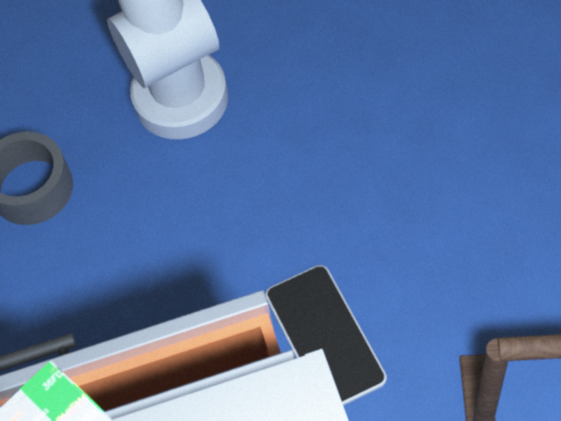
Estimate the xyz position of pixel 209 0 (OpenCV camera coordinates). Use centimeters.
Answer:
(-9.2, -27.0, 151.8)

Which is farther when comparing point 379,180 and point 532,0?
point 532,0

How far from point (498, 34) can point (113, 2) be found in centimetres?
49.4

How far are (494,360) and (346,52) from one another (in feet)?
1.833

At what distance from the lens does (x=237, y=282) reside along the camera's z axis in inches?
52.04

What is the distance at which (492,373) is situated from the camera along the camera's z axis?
1046 millimetres

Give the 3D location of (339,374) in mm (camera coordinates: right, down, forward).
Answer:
(63, 174, 1251)

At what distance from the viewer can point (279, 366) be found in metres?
0.710

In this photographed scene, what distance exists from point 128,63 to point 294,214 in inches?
10.08

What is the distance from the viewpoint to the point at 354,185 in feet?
4.493

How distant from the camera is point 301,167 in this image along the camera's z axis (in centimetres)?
138.7

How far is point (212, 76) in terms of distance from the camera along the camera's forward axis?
4.650 ft

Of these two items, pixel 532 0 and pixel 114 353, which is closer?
pixel 114 353

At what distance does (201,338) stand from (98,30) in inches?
29.21

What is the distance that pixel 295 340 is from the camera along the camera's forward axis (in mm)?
1274

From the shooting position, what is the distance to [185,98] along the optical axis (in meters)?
1.388

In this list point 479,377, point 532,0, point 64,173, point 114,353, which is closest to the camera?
point 114,353

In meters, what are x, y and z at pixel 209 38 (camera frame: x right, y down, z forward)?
(-0.078, -0.191, 1.309)

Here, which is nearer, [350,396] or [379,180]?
[350,396]

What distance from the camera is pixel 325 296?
51.03 inches

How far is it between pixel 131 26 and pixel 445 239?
1.383ft

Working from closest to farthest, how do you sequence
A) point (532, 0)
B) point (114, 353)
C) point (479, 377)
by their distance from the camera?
point (114, 353) → point (479, 377) → point (532, 0)

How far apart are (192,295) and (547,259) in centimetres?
39.6
